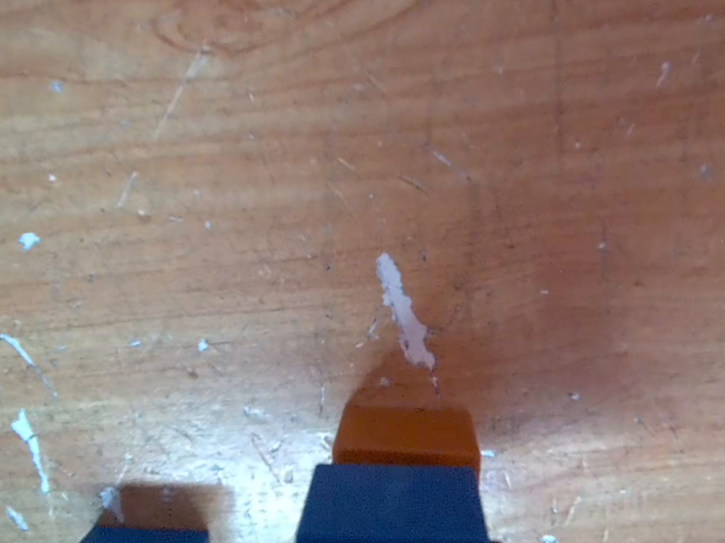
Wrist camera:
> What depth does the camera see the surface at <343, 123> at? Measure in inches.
4.4 inches.
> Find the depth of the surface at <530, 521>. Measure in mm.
123 millimeters.
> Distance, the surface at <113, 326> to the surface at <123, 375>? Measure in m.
0.012 meters.
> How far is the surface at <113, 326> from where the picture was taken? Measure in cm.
12.5 centimeters.
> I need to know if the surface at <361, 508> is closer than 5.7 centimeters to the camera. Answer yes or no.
No.
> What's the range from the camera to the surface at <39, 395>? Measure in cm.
13.0 centimeters.
